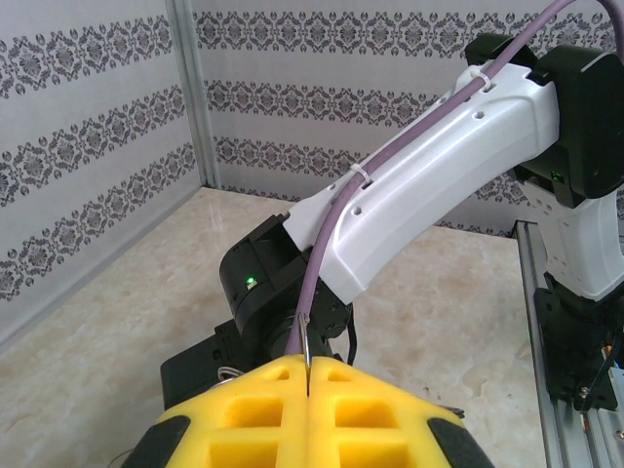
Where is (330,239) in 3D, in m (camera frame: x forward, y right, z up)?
(0.228, 0.015, -0.001)

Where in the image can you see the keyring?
[307, 351]

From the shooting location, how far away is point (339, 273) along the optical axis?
0.231m

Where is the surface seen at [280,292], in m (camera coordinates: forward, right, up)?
(0.226, -0.015, -0.032)

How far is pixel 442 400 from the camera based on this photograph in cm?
46.7

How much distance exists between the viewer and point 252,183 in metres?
0.980

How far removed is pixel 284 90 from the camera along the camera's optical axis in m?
0.812

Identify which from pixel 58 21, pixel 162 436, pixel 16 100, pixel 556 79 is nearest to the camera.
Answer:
pixel 162 436

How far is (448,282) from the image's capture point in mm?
639

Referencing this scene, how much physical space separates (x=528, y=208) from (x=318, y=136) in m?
0.456

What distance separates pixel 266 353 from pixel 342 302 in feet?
0.189

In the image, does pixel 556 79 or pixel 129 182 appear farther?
pixel 129 182

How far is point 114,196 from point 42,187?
14.5cm

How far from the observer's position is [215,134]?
3.074ft

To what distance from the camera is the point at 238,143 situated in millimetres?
929

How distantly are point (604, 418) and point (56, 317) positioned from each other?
2.496 ft

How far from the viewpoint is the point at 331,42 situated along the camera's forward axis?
72.5 cm

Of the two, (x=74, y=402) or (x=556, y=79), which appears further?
(x=74, y=402)
